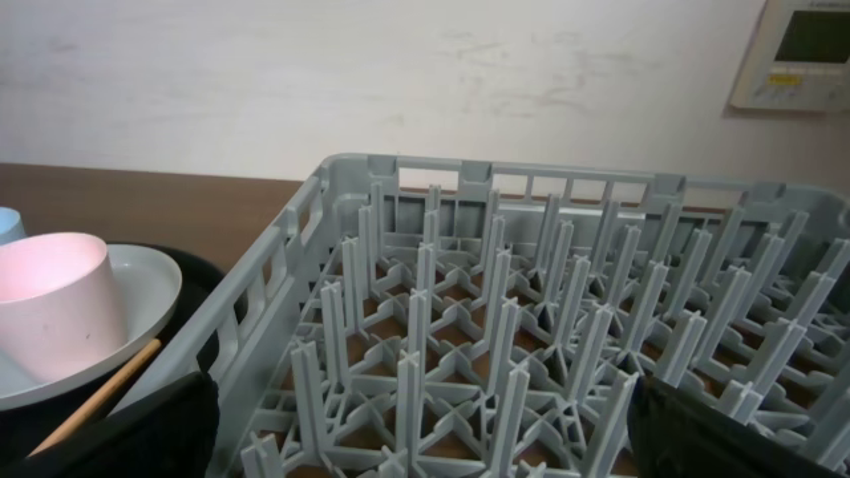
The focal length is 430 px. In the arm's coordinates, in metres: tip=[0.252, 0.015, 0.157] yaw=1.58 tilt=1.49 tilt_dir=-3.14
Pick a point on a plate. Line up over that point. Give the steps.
Plate: pixel (146, 271)
Where the gripper would land: below the image
Offset right in the image: about -0.253 m
Offset up in the image: about 0.266 m
Image right, in the arm's axes = (cos(yaw), sin(yaw)) = (cos(1.58), sin(1.58)) = (-0.009, 1.000)
Image up, in the arm's axes = (-sin(yaw), cos(yaw)) = (-1.000, -0.009)
Move = offset right * image right + offset up * image up = -0.253 * (-0.009, 1.000) + 0.266 * (-1.000, -0.009) = (-0.264, -0.255) m
New position = tip + move = (0.252, 0.015) + (-0.264, -0.255) = (-0.012, -0.240) m
Length of the move = sqrt((-0.264)^2 + (-0.255)^2) = 0.367 m
Lined up already (within 0.02 m)? 0.367 >= 0.02, so no
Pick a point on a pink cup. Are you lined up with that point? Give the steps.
Pink cup: pixel (63, 327)
Where the gripper would land: below the image
Offset right in the image: about -0.227 m
Offset up in the image: about 0.144 m
Image right, in the arm's axes = (cos(yaw), sin(yaw)) = (cos(1.58), sin(1.58)) = (-0.009, 1.000)
Image up, in the arm's axes = (-sin(yaw), cos(yaw)) = (-1.000, -0.009)
Move = offset right * image right + offset up * image up = -0.227 * (-0.009, 1.000) + 0.144 * (-1.000, -0.009) = (-0.142, -0.228) m
New position = tip + move = (0.252, 0.015) + (-0.142, -0.228) = (0.110, -0.213) m
Length of the move = sqrt((-0.142)^2 + (-0.228)^2) = 0.269 m
Lined up (within 0.02 m)? 0.269 >= 0.02, so no
